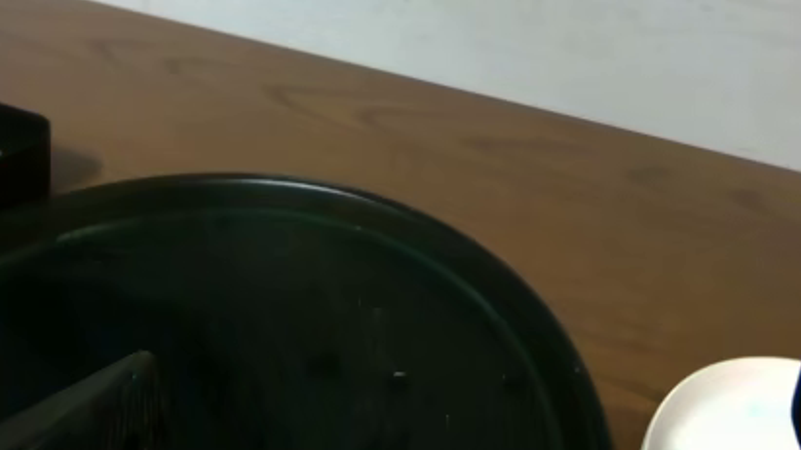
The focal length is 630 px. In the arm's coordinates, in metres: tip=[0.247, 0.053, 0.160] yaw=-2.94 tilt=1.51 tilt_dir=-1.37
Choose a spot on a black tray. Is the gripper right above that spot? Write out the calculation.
Black tray: at (373, 373)
Where the gripper would land: below the picture
Offset right in the picture ≈ -0.031 m
Offset up in the picture ≈ 0.166 m
Picture right, in the arm's axes = (cos(yaw), sin(yaw)) = (cos(-2.94), sin(-2.94)) = (-0.980, -0.200)
Picture up, in the arm's axes = (-sin(yaw), cos(yaw)) = (0.200, -0.980)
Move = offset right × picture right + offset up × picture up = -0.031 × (-0.980, -0.200) + 0.166 × (0.200, -0.980) = (0.064, -0.156) m
New position = tip + move = (0.247, 0.053) + (0.064, -0.156) = (0.311, -0.103) m
Length of the move = √(0.064² + (-0.156)²) = 0.169 m
Lined up (within 0.02 m)? 0.169 ≥ 0.02, so no
